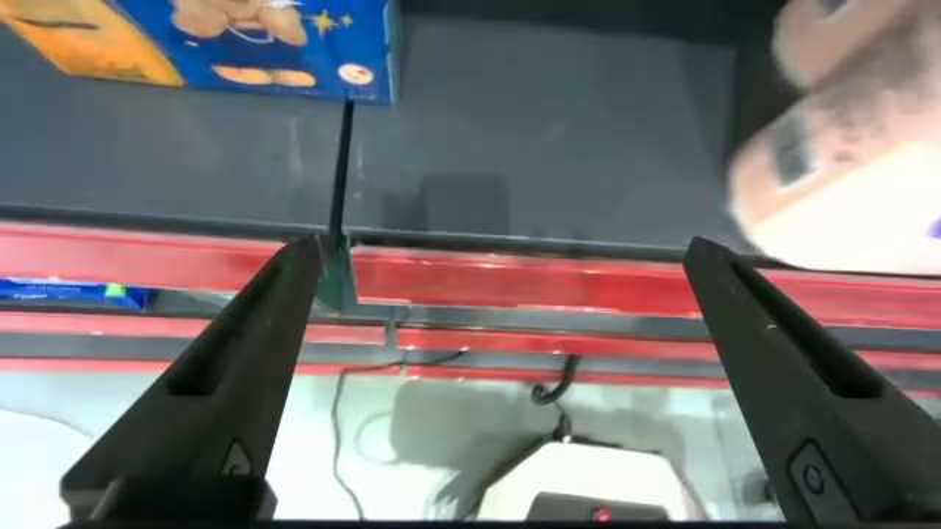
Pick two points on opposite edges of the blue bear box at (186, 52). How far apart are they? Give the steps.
True size ≈ 16.4 cm
Edge pixels: (37, 52), (391, 52)
Size in pixels = 391 − 37 = 354 px
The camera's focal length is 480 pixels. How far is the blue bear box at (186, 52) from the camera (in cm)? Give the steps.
Distance = focal length × true size ÷ size in pixels = 480 × 16.4 ÷ 354 = 22.2 cm
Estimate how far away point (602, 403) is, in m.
1.177
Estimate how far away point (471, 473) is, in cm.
111.5
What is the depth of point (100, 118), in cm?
24.1
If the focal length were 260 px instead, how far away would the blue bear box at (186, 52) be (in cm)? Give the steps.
Distance = focal length × true size ÷ size in pixels = 260 × 16.4 ÷ 354 = 12.0 cm
